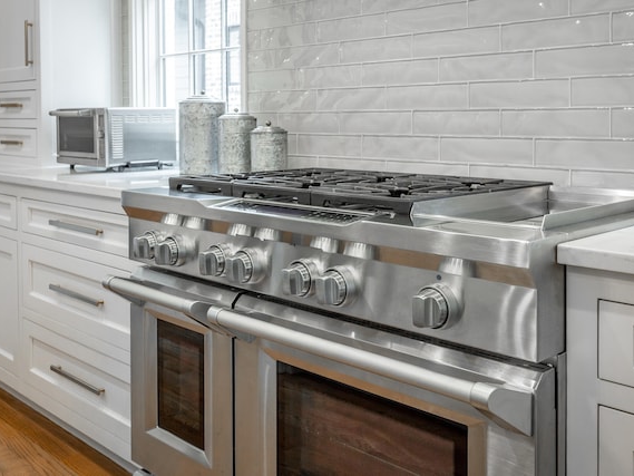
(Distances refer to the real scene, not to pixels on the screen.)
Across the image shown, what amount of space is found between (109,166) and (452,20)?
1498mm

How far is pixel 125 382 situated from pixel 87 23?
192cm

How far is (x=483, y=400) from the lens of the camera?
3.69 feet

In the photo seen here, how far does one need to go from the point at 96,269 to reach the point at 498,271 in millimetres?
1659

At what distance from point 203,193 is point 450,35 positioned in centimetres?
80

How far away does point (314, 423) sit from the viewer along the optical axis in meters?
1.55

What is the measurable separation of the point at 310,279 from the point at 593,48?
895 millimetres

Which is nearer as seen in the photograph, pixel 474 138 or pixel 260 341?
pixel 260 341

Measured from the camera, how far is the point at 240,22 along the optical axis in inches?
113

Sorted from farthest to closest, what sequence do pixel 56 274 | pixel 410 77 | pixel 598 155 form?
pixel 56 274 → pixel 410 77 → pixel 598 155

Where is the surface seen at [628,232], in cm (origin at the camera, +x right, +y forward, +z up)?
(53, 131, 1)

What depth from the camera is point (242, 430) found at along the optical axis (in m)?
1.70

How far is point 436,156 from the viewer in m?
2.17

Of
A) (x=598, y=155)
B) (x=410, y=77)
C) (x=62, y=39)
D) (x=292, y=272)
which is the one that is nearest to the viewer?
(x=292, y=272)

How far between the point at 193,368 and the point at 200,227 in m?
0.35

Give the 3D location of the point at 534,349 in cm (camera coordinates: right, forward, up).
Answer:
(33, 115, -17)

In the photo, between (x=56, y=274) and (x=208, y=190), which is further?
(x=56, y=274)

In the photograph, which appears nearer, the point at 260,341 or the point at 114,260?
the point at 260,341

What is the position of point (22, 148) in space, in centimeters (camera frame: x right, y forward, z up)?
(-139, 364, 42)

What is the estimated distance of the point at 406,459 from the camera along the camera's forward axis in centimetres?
137

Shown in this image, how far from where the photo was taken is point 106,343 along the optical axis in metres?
2.48

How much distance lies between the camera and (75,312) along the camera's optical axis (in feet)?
8.70

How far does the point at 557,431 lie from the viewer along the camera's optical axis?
3.97 feet
